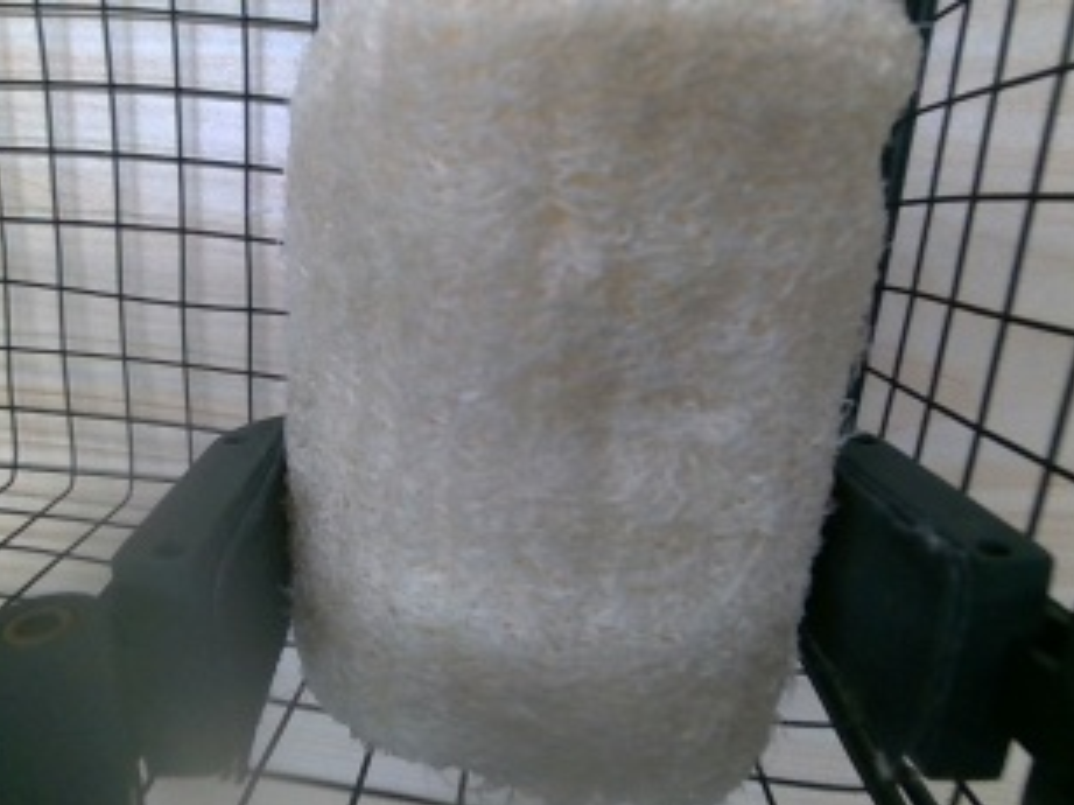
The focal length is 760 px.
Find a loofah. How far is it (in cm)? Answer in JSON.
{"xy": [589, 218], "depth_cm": 5.8}
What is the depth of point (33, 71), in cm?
14.2
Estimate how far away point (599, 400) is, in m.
0.06
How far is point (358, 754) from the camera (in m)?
0.17
